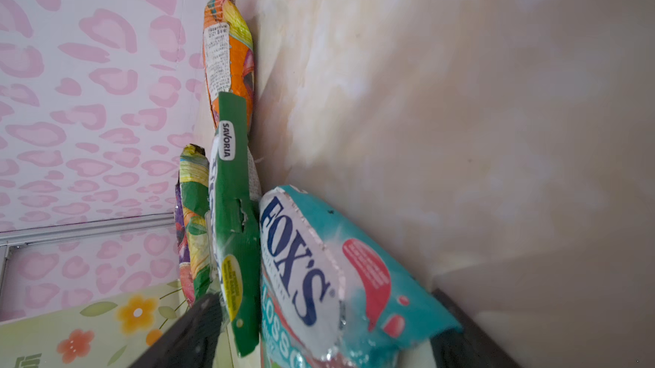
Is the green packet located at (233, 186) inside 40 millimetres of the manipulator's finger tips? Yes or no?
no
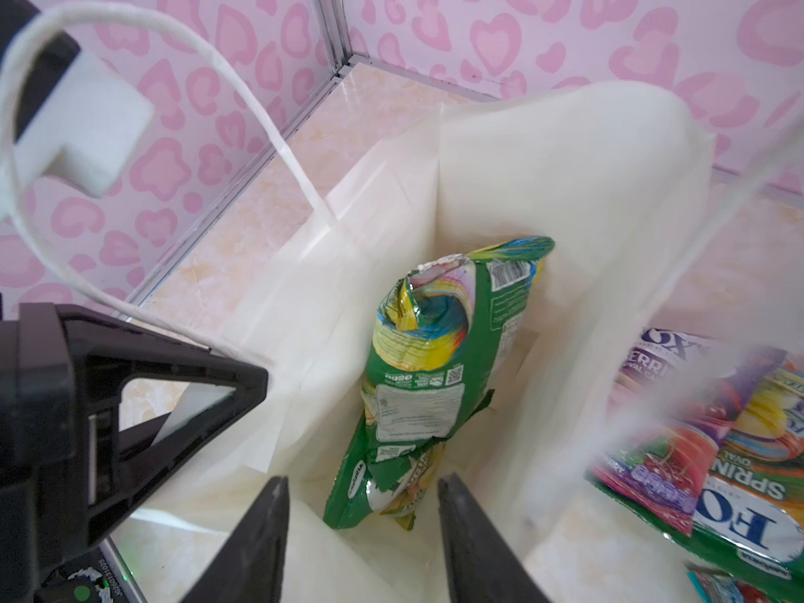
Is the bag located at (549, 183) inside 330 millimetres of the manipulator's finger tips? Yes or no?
yes
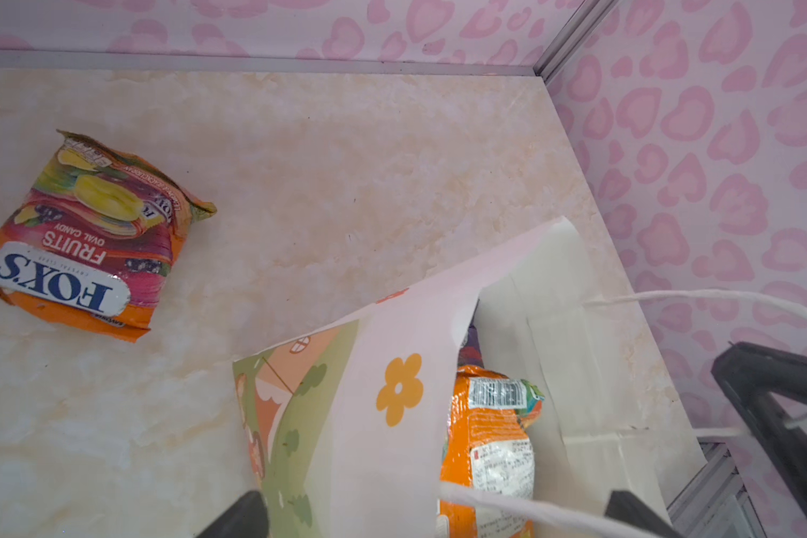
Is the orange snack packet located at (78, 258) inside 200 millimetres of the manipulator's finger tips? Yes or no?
no
